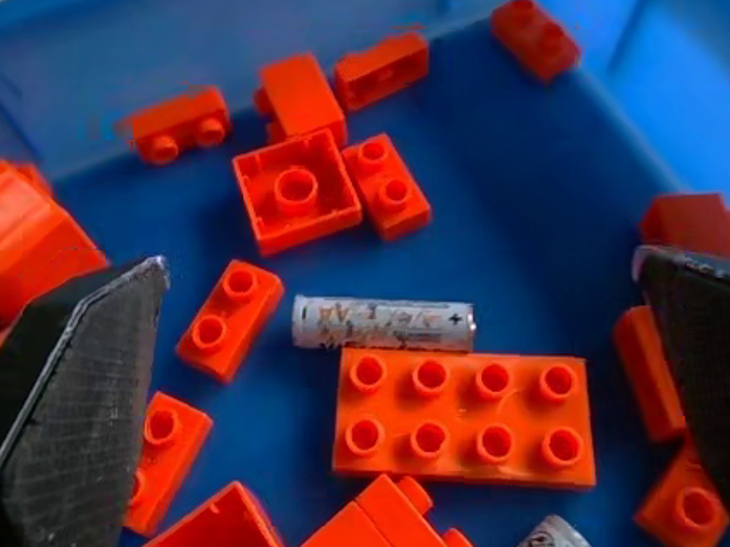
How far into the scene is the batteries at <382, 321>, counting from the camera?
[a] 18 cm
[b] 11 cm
[a] 18 cm
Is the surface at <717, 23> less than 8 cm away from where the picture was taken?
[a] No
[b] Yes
[a] No
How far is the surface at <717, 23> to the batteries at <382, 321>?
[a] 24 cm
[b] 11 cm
[b] 11 cm
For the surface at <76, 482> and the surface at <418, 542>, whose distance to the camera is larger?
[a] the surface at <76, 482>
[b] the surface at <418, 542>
[b] the surface at <418, 542>
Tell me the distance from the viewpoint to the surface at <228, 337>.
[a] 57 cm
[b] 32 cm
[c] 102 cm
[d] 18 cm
[d] 18 cm
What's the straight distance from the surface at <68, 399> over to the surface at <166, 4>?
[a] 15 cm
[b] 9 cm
[a] 15 cm
